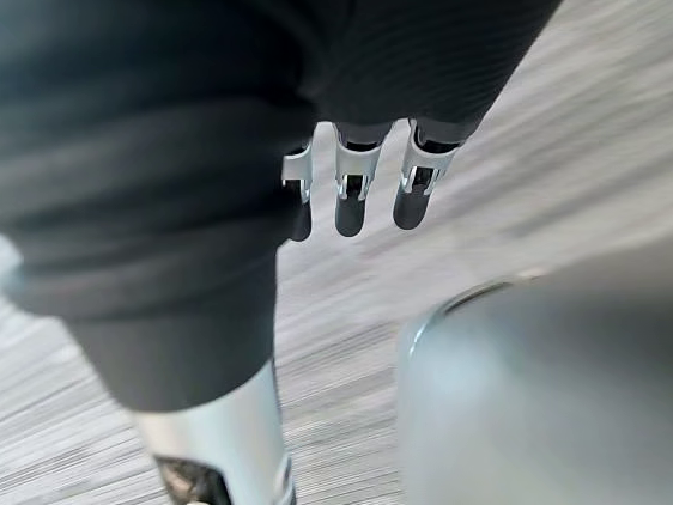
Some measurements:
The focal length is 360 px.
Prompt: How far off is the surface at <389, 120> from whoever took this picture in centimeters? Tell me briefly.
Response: It's roughly 9.0 centimetres from the lens.

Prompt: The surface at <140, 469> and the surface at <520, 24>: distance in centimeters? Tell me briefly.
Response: Estimated: 98.7 centimetres.

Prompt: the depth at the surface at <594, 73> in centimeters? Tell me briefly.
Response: Somewhere near 56.9 centimetres.

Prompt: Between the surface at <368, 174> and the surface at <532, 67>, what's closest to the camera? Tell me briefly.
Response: The nearer one is the surface at <368, 174>.

